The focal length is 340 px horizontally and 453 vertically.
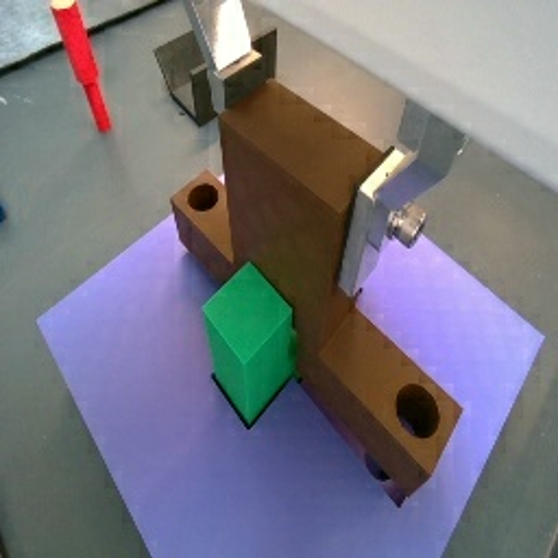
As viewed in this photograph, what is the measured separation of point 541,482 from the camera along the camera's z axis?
0.745 ft

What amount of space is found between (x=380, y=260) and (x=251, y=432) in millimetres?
127

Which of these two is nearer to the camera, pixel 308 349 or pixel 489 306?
pixel 308 349

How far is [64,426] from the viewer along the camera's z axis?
0.24m

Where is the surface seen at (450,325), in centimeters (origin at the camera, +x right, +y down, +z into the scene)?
(11.4, 2.1, 21.9)

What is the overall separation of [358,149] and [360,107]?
31.9 centimetres

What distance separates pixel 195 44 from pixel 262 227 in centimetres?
34.6

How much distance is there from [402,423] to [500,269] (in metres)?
0.19

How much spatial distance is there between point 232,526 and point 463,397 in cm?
14.0

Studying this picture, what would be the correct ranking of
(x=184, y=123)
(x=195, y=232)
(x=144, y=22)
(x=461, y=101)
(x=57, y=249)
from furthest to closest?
(x=144, y=22)
(x=184, y=123)
(x=57, y=249)
(x=195, y=232)
(x=461, y=101)

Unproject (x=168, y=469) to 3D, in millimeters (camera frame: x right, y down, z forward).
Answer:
(-54, 73, 176)

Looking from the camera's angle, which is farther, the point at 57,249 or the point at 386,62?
the point at 57,249

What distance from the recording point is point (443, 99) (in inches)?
2.50

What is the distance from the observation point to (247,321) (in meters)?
0.16

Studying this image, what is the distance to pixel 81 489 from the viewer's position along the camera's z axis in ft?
0.72

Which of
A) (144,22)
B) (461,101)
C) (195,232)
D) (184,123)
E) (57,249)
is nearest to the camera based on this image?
(461,101)

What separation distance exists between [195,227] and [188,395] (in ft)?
0.26

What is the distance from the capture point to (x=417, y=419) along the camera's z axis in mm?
180

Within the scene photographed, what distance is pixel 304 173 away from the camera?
123 millimetres

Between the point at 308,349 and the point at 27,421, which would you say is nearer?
the point at 308,349

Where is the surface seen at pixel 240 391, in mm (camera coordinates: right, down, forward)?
(-16, 41, 168)

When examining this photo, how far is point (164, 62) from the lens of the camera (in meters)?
0.40

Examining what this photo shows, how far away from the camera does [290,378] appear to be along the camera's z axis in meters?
0.20
